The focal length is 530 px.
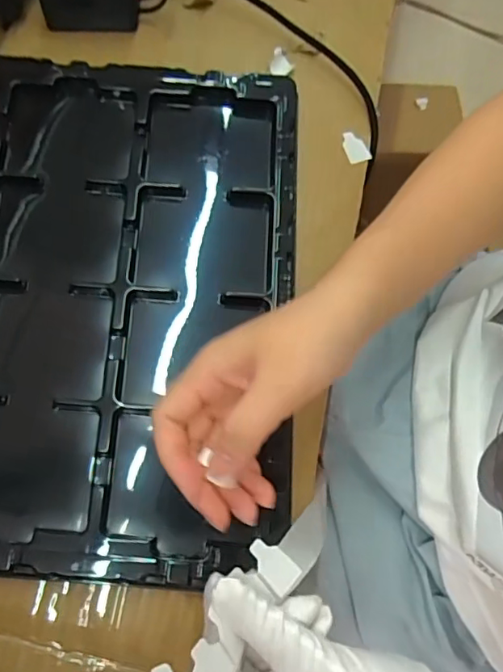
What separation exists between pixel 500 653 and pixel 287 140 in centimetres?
40.5

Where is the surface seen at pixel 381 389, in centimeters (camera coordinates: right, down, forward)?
(10.4, 4.5, 44.7)

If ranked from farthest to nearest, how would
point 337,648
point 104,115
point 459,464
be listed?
1. point 104,115
2. point 459,464
3. point 337,648

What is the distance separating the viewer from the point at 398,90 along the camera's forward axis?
37.90 inches

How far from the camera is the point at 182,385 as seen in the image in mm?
276

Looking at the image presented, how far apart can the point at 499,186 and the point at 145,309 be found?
24.5cm

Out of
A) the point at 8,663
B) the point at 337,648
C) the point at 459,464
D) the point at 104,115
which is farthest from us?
the point at 104,115

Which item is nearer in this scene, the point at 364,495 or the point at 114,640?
the point at 114,640

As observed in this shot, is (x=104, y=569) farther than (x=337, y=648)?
Yes

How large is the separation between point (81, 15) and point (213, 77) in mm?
138

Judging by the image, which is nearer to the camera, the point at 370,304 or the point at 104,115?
the point at 370,304

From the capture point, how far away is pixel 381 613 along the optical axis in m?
0.413

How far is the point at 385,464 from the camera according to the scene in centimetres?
42.9

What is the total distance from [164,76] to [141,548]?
1.159 feet

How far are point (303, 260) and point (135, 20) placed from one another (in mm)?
258

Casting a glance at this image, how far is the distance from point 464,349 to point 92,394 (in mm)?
277

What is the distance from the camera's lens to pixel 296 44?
0.466 m

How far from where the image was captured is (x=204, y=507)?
275 millimetres

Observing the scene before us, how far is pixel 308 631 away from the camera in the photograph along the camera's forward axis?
250mm

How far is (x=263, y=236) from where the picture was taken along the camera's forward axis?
0.413 m

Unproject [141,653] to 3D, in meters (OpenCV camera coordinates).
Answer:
(-0.065, 0.190, 0.302)

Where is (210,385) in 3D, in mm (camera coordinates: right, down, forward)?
(-22, 26, 273)

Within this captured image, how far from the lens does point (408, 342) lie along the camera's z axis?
0.457 meters
